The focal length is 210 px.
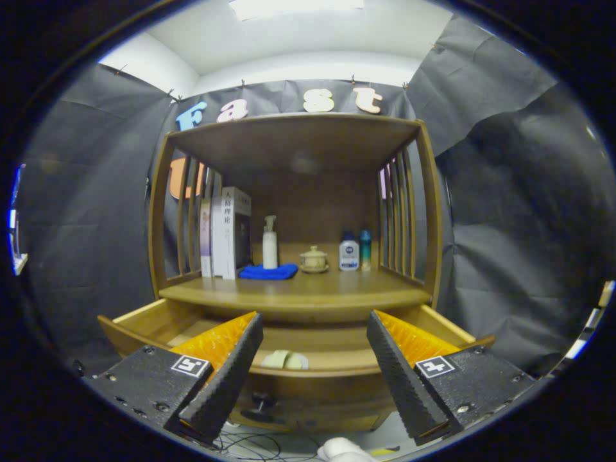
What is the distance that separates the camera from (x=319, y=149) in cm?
48.4

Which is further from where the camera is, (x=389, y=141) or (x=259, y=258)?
(x=259, y=258)

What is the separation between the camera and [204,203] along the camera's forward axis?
0.521 meters

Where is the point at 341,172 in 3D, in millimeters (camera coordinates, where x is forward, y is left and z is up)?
(661, -111, 226)

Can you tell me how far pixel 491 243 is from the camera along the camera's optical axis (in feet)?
1.951

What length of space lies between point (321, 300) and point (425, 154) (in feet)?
1.193

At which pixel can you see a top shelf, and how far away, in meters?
(294, 138), 0.425 meters

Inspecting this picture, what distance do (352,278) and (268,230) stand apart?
1.011 feet

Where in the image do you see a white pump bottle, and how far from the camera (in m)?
(269, 242), 0.631 m

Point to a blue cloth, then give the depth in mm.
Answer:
(271, 274), 523 mm

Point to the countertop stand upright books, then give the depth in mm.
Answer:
(226, 231), 510 mm

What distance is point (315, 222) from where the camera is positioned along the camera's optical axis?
0.668 meters

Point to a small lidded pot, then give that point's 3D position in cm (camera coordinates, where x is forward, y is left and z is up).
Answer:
[312, 260], at (58.8, -1.3, -9.6)

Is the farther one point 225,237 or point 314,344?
point 225,237

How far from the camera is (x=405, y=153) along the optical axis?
0.405 metres

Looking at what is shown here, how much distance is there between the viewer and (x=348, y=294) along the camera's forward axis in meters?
0.382

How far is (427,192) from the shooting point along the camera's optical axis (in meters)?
0.322

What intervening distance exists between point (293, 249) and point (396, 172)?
0.415m

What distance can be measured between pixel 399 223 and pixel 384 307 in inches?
10.76

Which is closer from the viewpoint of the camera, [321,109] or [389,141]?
[389,141]

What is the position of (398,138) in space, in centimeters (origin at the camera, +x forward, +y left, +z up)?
(39.2, -20.1, 24.2)

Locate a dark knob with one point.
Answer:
[260,403]

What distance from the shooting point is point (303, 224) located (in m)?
0.670
